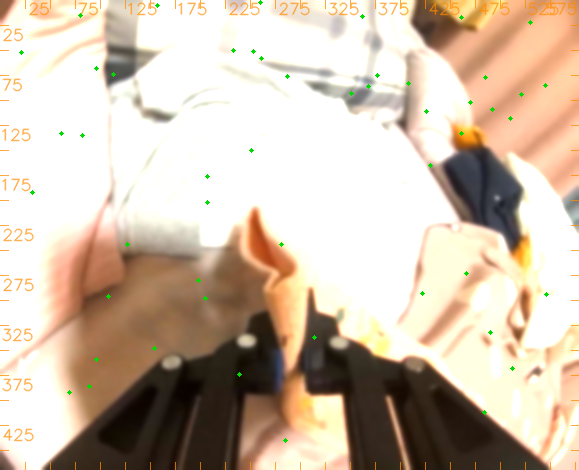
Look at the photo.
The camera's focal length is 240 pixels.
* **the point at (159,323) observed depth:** 9.9 cm.
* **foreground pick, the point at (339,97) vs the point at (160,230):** The point at (160,230).
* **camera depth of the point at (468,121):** 47.1 cm.
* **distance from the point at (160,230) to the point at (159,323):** 4.6 cm.
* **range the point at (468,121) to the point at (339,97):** 51.4 cm.
